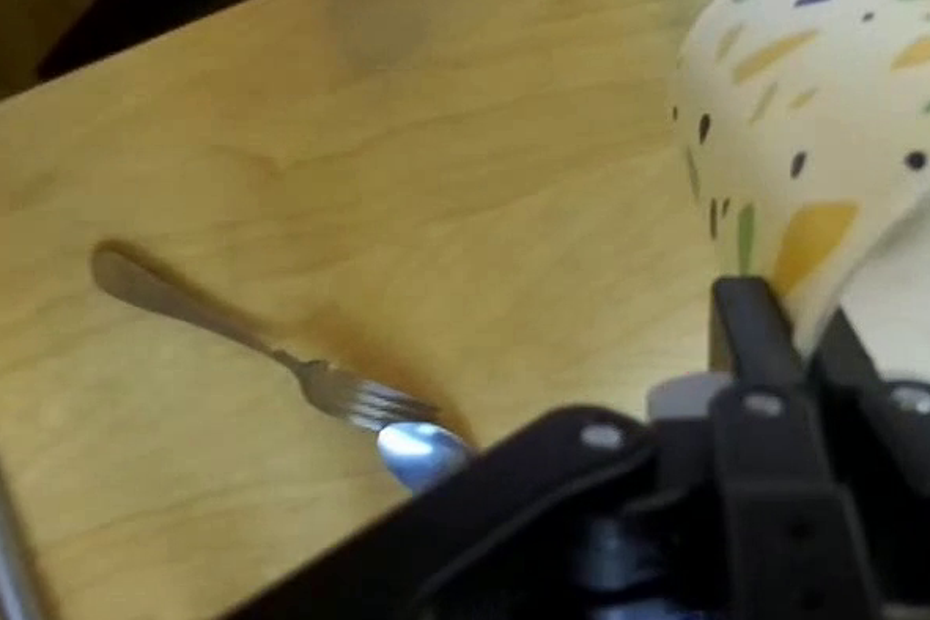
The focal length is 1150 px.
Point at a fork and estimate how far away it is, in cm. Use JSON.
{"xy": [343, 394], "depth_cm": 62.3}
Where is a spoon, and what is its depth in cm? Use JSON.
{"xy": [427, 449], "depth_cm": 61.5}
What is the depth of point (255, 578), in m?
0.662
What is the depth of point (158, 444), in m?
0.658
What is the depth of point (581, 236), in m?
0.602
